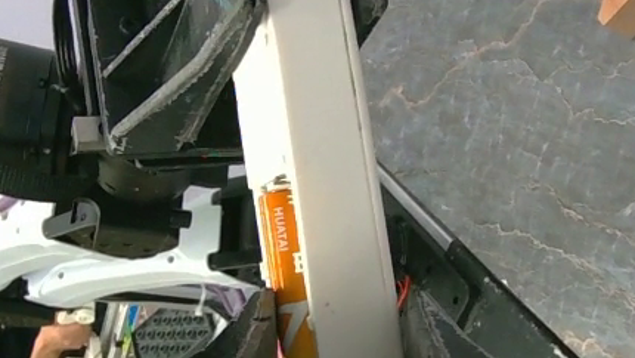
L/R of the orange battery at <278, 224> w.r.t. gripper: left
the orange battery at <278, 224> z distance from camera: 14.6 cm
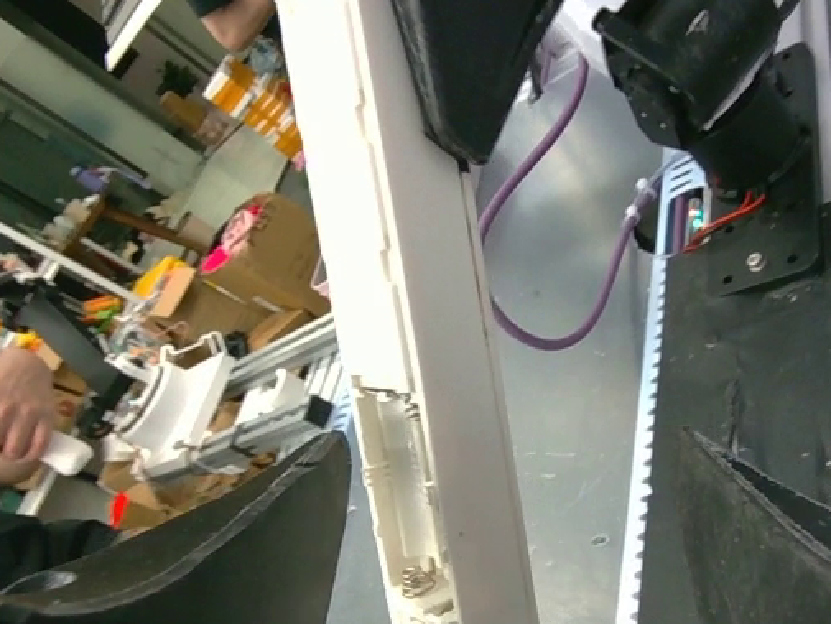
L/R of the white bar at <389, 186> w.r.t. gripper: left
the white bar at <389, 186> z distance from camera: 13.0 cm
